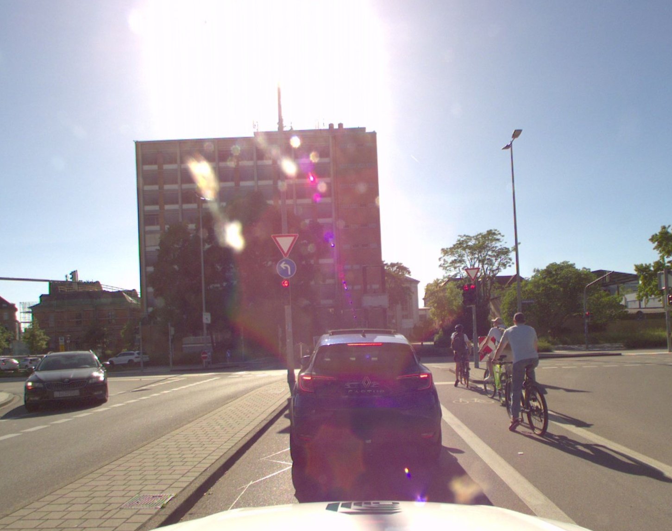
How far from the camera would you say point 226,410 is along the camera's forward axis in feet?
27.4

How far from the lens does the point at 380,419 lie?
4.79 metres

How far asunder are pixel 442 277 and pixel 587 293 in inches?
1219

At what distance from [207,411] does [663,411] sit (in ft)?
28.8

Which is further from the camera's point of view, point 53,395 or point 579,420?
point 53,395

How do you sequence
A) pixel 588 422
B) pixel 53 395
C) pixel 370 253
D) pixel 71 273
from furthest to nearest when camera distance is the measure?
pixel 370 253
pixel 71 273
pixel 53 395
pixel 588 422

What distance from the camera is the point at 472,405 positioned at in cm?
889

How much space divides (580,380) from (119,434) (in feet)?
39.1

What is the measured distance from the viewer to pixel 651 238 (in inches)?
1857

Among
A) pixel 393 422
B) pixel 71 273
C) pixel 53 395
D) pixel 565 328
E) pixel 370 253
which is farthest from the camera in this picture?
pixel 370 253

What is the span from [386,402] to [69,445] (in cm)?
510

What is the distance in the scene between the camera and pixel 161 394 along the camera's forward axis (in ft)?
43.8

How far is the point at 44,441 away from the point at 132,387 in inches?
409

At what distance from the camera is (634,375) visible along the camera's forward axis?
13.0m

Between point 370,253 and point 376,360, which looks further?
point 370,253

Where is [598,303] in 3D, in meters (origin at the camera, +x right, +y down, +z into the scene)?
(23.82, 3.44, 39.61)

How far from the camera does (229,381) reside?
656 inches

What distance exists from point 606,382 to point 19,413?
1549 cm

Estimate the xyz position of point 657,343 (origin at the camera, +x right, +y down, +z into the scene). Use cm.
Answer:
(2605, 620, 3471)

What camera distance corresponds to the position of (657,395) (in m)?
9.49

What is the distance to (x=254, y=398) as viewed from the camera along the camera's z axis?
393 inches

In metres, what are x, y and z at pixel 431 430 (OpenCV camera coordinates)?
(1.06, 1.80, 4.73)

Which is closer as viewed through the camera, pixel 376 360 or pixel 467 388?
pixel 376 360
